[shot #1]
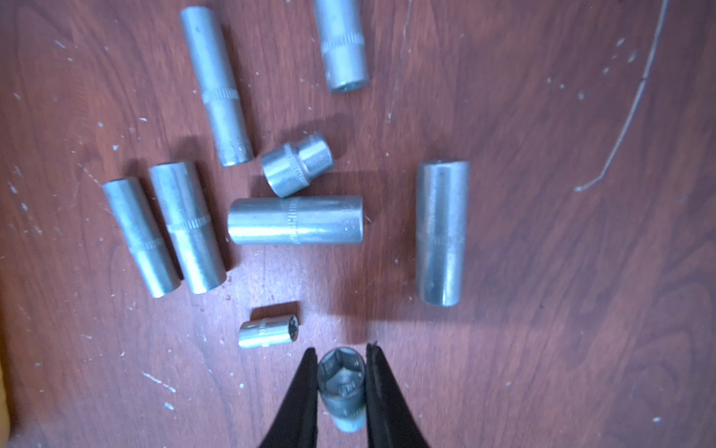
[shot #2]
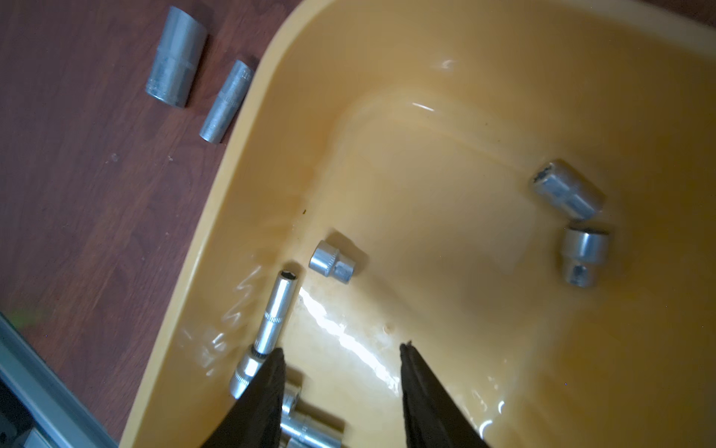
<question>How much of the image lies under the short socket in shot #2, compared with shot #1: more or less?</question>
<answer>less</answer>
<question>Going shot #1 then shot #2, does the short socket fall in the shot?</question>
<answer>yes</answer>
